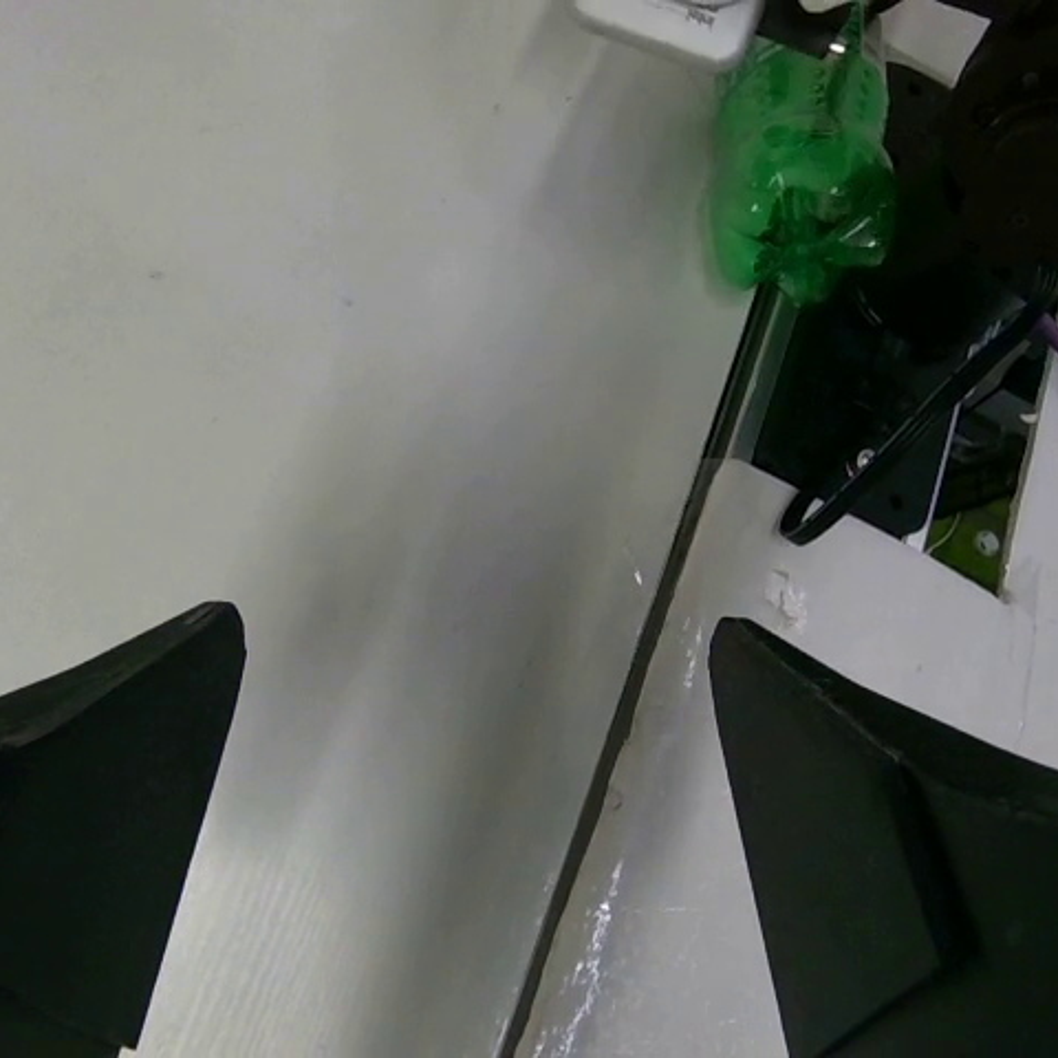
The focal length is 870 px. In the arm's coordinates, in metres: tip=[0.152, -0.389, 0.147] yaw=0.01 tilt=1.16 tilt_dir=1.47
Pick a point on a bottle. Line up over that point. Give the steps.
Bottle: at (803, 175)
Spot straight below the gripper: (385, 694)
Gap right in the image: about 0.122 m
Gap up in the image: about 0.167 m
Image right, in the arm's axes = (cos(yaw), sin(yaw)) = (cos(0.01), sin(0.01)) = (1.000, 0.010)
Image up, in the arm's axes = (-sin(yaw), cos(yaw)) = (-0.010, 1.000)
Move = gap right * image right + gap up * image up = 0.122 * (1.000, 0.010) + 0.167 * (-0.010, 1.000) = (0.120, 0.168) m
Target = tip + move = (0.152, -0.389) + (0.120, 0.168) = (0.272, -0.221) m
Distance to move = sqrt(0.120^2 + 0.168^2) = 0.206 m
Lined up to begin with (within 0.02 m)? 0.206 >= 0.02, so no
